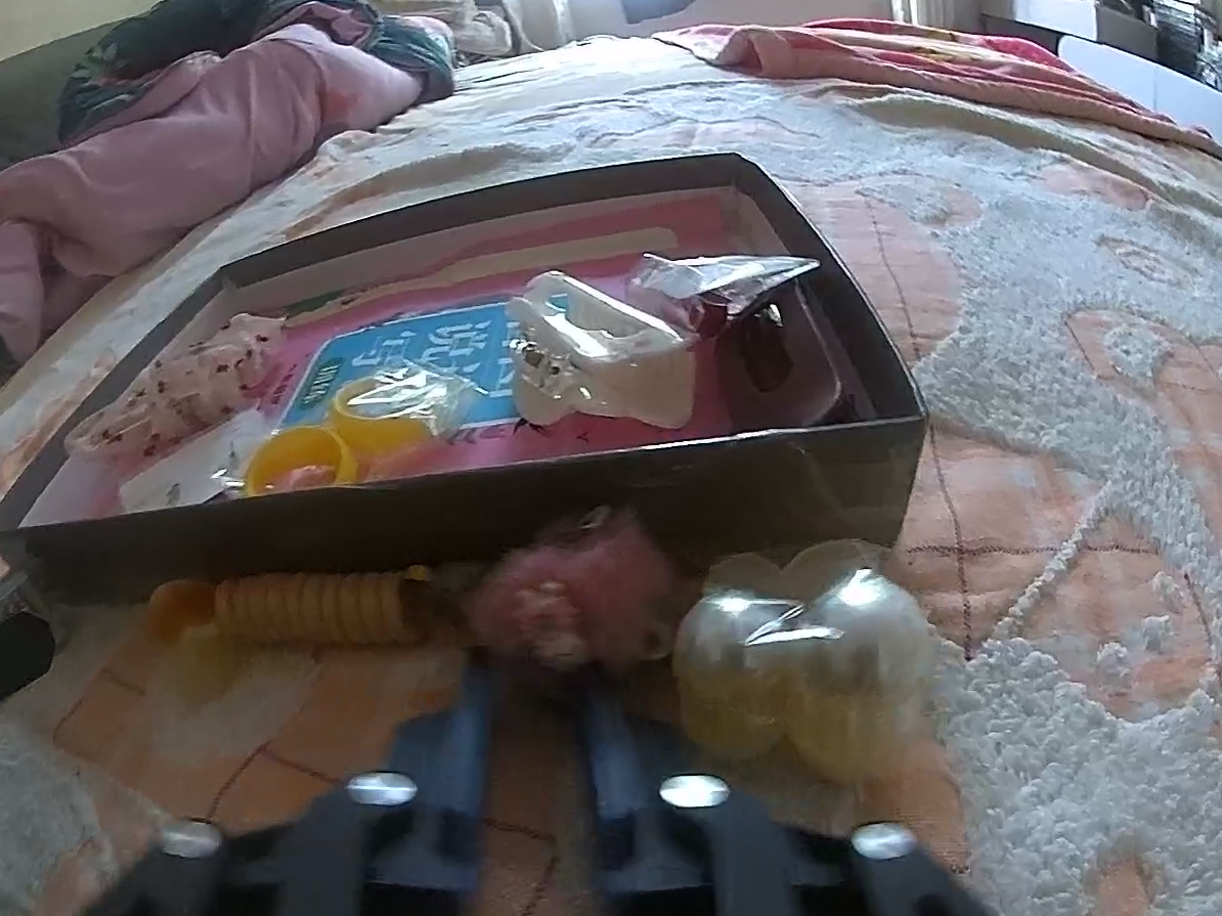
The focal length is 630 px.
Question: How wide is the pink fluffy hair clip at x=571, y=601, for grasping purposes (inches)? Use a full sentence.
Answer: The estimated width of the pink fluffy hair clip at x=571, y=601 is 1.0 in.

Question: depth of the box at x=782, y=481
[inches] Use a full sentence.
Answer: The distance from the camera to the box at x=782, y=481 is 4.6 in.

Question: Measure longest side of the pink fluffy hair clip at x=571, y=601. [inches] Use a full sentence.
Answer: The estimate for the length of the pink fluffy hair clip at x=571, y=601 is 1.5 in.

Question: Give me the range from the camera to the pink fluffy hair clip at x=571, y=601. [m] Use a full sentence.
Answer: From where the picture was taken, the pink fluffy hair clip at x=571, y=601 is about 0.110 m away.

